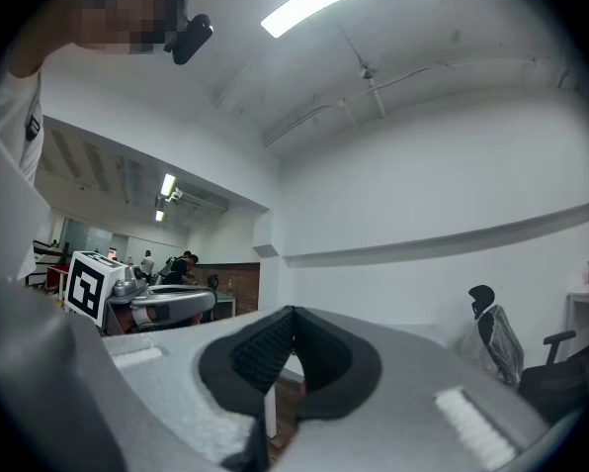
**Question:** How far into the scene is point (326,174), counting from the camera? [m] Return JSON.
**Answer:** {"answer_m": 1.67}

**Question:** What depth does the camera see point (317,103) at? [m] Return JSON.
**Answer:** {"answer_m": 1.45}

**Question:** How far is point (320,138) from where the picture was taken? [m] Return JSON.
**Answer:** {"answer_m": 1.83}

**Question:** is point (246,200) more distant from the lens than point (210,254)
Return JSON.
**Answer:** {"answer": false}

